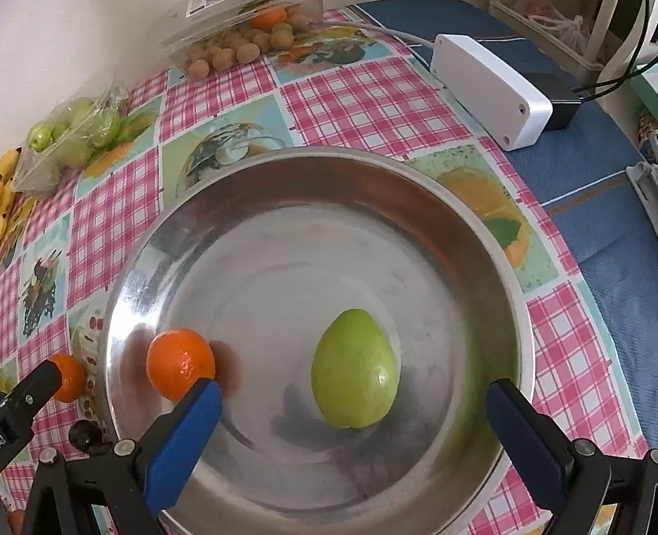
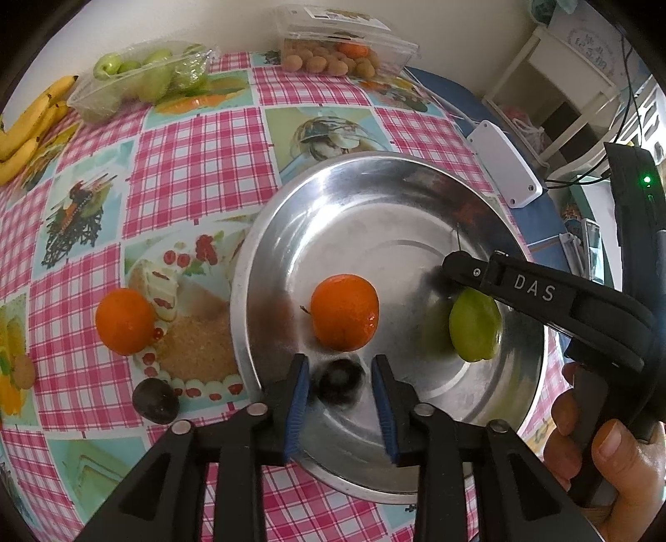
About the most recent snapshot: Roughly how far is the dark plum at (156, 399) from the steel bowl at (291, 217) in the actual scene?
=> ~126 millimetres
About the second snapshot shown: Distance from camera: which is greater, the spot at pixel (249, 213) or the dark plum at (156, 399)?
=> the spot at pixel (249, 213)
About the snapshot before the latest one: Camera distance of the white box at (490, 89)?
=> ~181 millimetres
